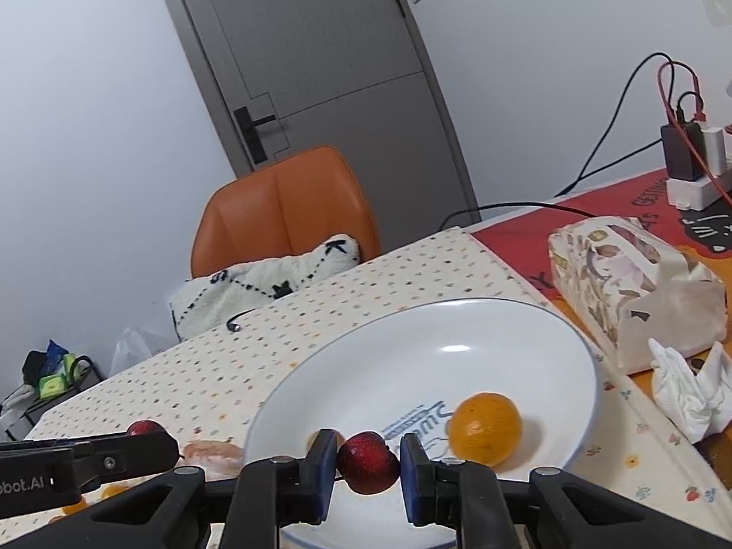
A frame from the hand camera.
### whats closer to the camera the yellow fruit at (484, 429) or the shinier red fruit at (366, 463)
The shinier red fruit

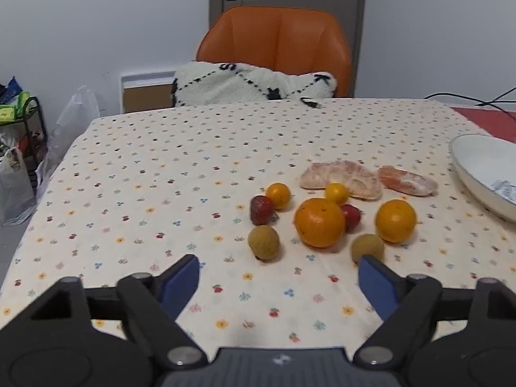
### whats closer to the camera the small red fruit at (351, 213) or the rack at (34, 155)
The small red fruit

